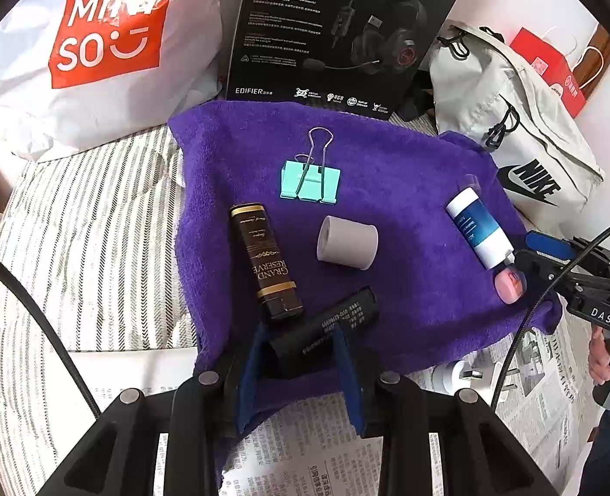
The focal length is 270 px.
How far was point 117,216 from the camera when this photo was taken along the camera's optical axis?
0.153m

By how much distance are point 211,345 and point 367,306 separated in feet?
0.299

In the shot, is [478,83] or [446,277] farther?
[478,83]

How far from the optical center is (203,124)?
16.6 cm

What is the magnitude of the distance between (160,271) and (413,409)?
149 millimetres

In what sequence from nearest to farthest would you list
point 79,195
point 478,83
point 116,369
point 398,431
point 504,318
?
point 398,431 → point 116,369 → point 79,195 → point 504,318 → point 478,83

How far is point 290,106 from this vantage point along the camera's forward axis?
20.1cm

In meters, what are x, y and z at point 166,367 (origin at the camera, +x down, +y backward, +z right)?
(0.063, -0.117, -0.073)

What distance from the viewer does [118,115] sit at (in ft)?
0.507

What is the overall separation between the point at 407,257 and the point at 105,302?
0.695ft

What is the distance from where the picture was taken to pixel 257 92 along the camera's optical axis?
243 mm

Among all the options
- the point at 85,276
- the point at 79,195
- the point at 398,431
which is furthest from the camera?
the point at 79,195

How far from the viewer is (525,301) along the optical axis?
0.211 m

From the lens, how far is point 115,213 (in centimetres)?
15.5

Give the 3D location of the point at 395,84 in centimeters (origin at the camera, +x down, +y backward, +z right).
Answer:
(-19.7, -26.2, 10.9)

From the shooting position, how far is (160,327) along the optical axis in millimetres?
129

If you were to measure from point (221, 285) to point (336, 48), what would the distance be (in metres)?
0.250

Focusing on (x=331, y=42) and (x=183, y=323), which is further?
(x=331, y=42)

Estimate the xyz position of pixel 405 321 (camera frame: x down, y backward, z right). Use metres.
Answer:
(0.050, -0.167, 0.069)

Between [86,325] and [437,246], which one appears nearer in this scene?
[86,325]

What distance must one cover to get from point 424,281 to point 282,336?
12.3 centimetres

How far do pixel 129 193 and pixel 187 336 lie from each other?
4.61 inches

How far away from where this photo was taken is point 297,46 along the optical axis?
0.205m
